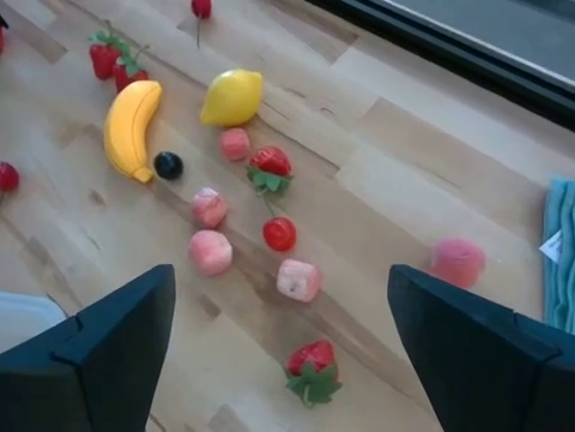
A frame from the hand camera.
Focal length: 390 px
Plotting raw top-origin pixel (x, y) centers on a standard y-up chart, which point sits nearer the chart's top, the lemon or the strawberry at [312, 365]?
the strawberry
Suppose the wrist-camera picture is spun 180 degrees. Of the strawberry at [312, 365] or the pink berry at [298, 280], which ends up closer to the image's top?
the strawberry
